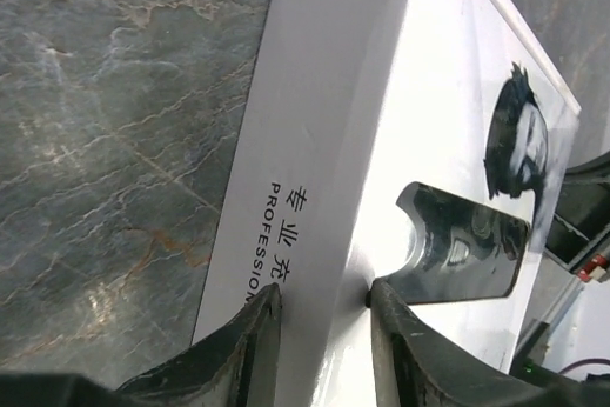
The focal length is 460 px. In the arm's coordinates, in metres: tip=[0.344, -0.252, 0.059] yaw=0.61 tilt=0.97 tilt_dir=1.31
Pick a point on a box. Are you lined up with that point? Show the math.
Box: at (419, 126)
Where the gripper would land if lowered vertically: (326, 291)
Offset right in the image ≈ 0.039 m
Offset up in the image ≈ 0.050 m
Image right, in the arm's axes = (cos(yaw), sin(yaw)) = (cos(0.61), sin(0.61)) = (0.820, 0.573)
Image up, in the arm's axes = (-sin(yaw), cos(yaw)) = (-0.573, 0.820)
Move = offset right × image right + offset up × image up = 0.039 × (0.820, 0.573) + 0.050 × (-0.573, 0.820) = (0.003, 0.063) m
New position = tip + move = (0.344, -0.252) + (0.003, 0.063) = (0.347, -0.189) m
Length of the move = √(0.003² + 0.063²) = 0.063 m
Lined up (within 0.02 m)? 0.063 ≥ 0.02, so no
